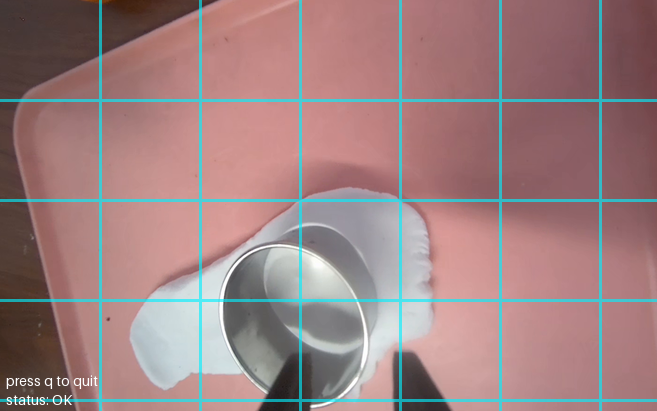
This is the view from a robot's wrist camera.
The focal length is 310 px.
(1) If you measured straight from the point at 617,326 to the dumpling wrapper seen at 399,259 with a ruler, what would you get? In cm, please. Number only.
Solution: 9.9
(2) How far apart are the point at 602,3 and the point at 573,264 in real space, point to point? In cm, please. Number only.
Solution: 10.7
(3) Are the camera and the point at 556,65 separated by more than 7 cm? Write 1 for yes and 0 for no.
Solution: 1
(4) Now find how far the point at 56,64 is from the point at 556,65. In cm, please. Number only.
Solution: 32.0
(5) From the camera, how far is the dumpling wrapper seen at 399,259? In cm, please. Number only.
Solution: 16.8
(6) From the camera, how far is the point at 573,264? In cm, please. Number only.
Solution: 14.7
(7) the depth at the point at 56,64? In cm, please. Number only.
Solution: 22.9
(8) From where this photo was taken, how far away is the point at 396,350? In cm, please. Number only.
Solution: 17.9
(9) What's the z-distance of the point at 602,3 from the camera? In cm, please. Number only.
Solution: 13.0
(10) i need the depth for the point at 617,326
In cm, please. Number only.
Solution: 14.4
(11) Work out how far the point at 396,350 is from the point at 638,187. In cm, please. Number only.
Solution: 13.3
